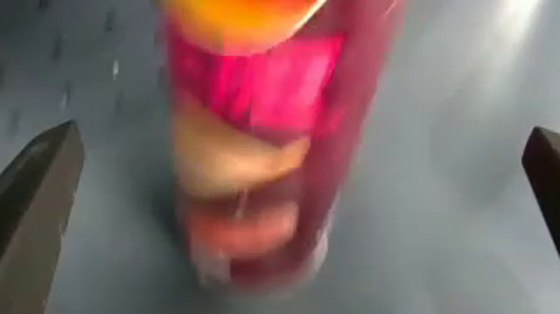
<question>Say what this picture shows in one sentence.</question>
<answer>It shows a motion-blurred, maroon and multicolored can-like item against a gray background, with a dark gripper fingertip on either side.</answer>
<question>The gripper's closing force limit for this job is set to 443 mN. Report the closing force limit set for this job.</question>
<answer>The closing force limit is 443 mN.</answer>
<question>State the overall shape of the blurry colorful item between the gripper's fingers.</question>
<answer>It looks roughly cylindrical, like an upright can or tube.</answer>
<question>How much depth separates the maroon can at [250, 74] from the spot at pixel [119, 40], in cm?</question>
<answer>12.6</answer>
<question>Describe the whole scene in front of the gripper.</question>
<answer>A blurry, roughly cylindrical maroon item with pink, orange, yellow and tan areas stands out against a gray background. Dark gripper fingertips show at the left and right edges. There are small dark marks in the upper left and a bright streak of light in the upper right.</answer>
